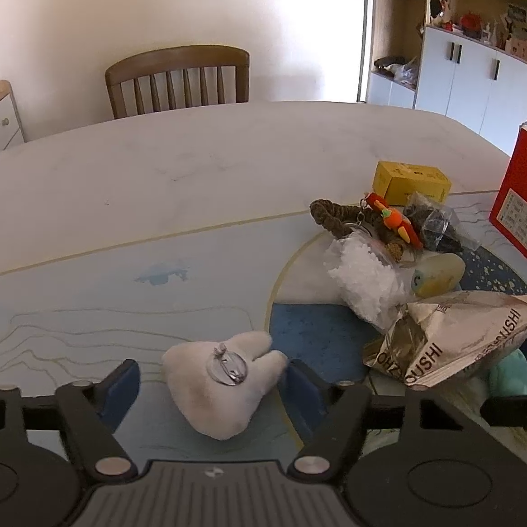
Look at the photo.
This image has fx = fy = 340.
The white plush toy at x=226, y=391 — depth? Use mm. 129 millimetres from the camera.
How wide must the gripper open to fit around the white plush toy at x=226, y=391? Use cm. It measures about 3.9 centimetres.
